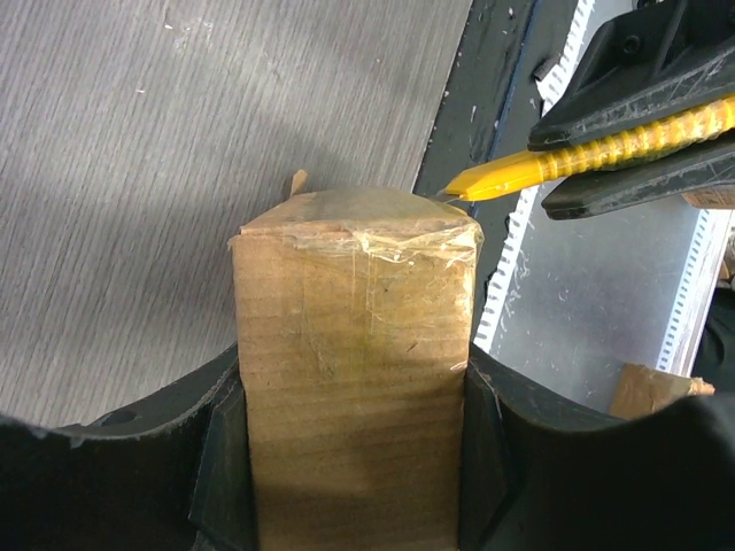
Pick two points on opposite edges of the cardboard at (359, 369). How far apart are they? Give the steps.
Actual span: about 4.7 cm
Opposite edges: (240, 369), (464, 369)
Span in the image = 464 - 240 = 224 px
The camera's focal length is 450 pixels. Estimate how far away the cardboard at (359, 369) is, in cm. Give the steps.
Distance = focal length * actual span / span in the image = 450 * 4.7 / 224 = 9.4 cm
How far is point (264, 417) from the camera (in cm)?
9.4
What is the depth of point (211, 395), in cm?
8.5
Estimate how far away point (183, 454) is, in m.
0.067
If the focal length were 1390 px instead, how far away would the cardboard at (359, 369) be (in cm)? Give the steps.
Distance = focal length * actual span / span in the image = 1390 * 4.7 / 224 = 29.2 cm
